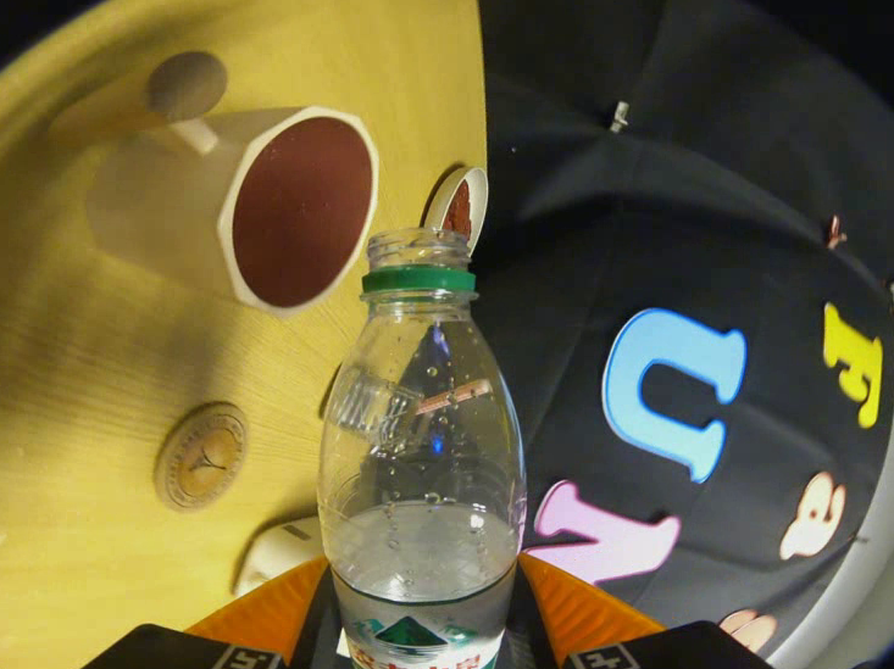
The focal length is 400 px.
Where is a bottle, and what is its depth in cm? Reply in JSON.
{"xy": [421, 489], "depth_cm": 9.7}
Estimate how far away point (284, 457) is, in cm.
36.5
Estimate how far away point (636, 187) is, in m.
0.72
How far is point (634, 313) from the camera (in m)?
0.69
